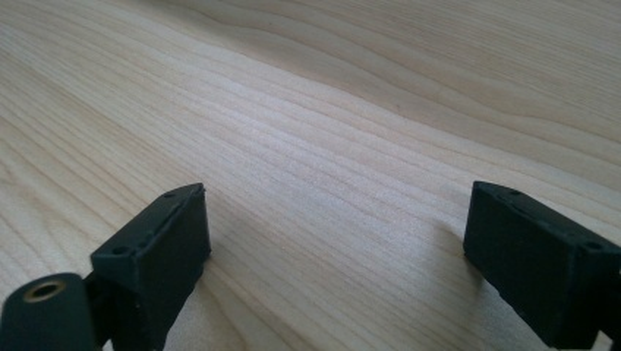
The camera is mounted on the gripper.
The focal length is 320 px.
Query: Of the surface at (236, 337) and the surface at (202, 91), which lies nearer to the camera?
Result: surface at (236, 337)
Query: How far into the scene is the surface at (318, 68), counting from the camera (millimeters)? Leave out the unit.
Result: 141
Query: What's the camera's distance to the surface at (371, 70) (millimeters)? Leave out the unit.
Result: 140
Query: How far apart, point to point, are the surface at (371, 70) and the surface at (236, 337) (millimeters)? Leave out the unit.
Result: 115
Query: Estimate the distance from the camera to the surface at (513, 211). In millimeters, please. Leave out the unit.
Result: 70
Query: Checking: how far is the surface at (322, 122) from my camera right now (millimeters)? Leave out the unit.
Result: 127
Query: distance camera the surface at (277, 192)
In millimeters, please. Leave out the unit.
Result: 112
